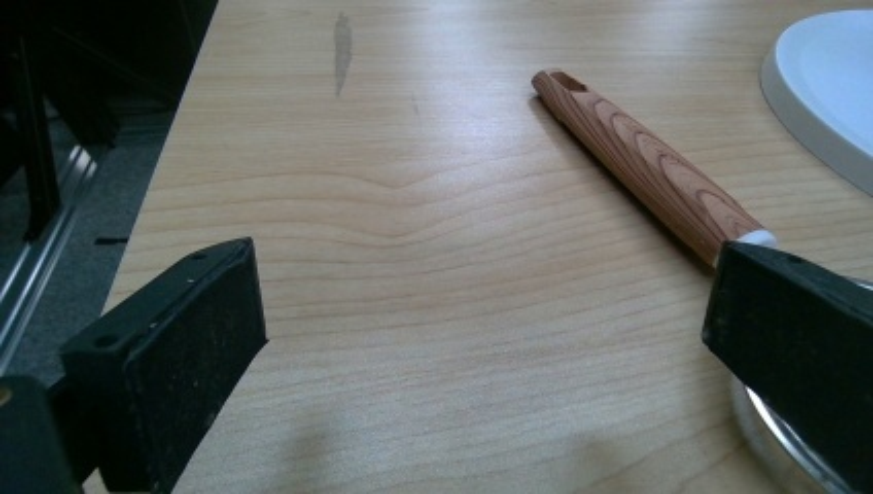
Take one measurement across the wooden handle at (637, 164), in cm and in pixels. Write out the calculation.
Physical size ≈ 2.0 cm
Endpoints: (621, 182), (660, 139)
Size in pixels = sqrt((660 - 621)^2 + (182 - 139)^2) = 58 px
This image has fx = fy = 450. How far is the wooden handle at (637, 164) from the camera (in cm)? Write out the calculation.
Depth = focal length * physical size / size in pixels = 450 * 2.0 / 58 = 15.5 cm
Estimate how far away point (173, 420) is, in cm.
6.4
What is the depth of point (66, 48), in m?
1.009
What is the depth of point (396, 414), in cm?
11.4
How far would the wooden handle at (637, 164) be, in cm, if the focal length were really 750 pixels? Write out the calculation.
Depth = focal length * physical size / size in pixels = 750 * 2.0 / 58 = 25.9 cm
